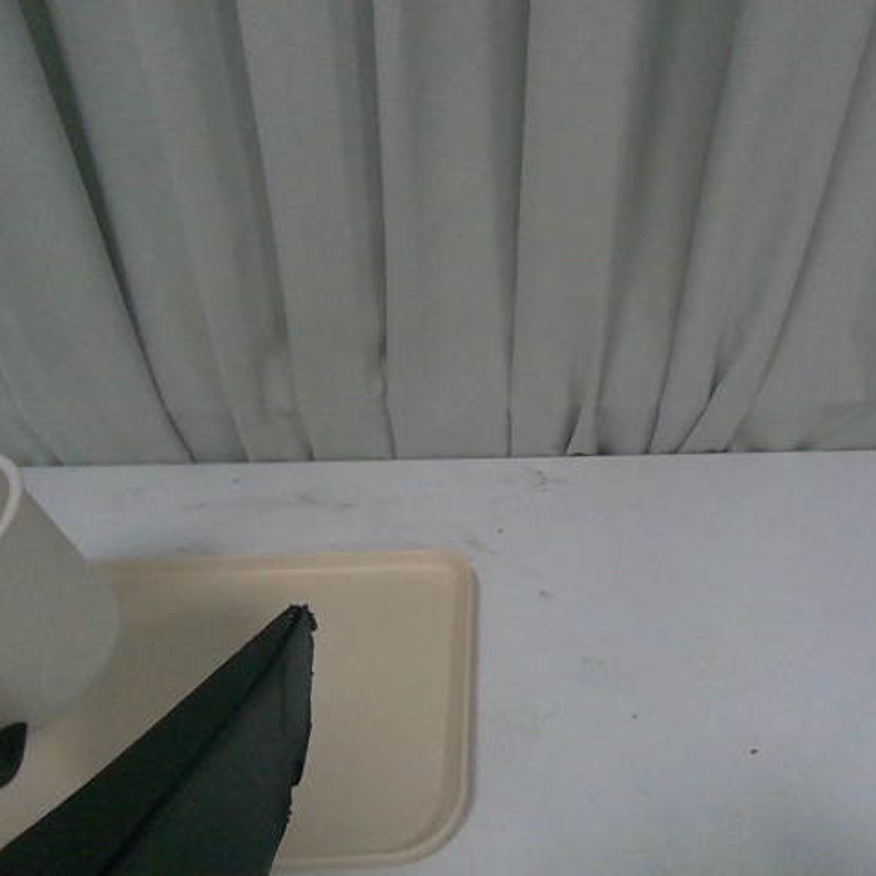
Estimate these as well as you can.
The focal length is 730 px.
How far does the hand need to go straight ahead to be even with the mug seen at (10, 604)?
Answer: ~13.6 cm
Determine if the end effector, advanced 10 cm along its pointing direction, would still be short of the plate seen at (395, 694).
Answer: yes
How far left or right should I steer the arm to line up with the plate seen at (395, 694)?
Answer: left 8.1 cm
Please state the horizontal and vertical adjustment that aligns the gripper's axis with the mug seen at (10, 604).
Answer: left 20.8 cm, then down 12.5 cm
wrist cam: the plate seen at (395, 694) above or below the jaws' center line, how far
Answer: down 26.3 cm
